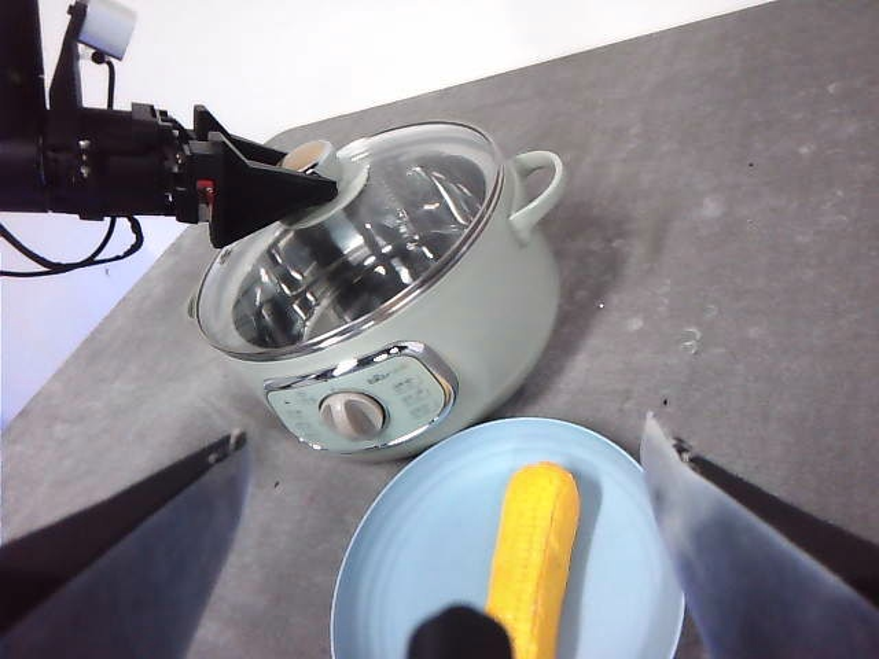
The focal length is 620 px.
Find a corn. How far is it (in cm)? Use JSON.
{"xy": [541, 501], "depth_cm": 33.3}
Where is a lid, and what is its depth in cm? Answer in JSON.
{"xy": [316, 278], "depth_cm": 52.2}
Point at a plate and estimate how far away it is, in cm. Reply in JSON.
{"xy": [416, 562], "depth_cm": 38.0}
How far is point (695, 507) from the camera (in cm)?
11.0
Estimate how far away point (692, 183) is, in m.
0.517
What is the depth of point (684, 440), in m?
0.366
